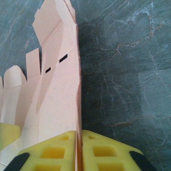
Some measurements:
(1) Would a 10 cm advance of the TCP along its approach vector fall short of the paper box located at (x=58, y=88)? Return a boolean.
Solution: False
(2) How far do I need to slide sideways to line up with the paper box located at (x=58, y=88)?
Solution: My estimate is 2.4 cm left.
